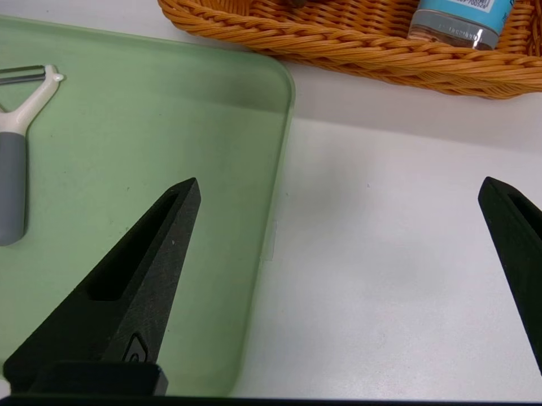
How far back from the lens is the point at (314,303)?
Around 26.5 centimeters.
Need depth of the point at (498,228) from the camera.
Roughly 10.1 centimeters.
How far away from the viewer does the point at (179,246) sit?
The depth is 10.4 centimeters.
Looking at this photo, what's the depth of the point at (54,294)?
About 28.6 centimeters.
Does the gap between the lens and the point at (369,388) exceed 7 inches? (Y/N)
Y
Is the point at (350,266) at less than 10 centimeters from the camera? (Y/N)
N
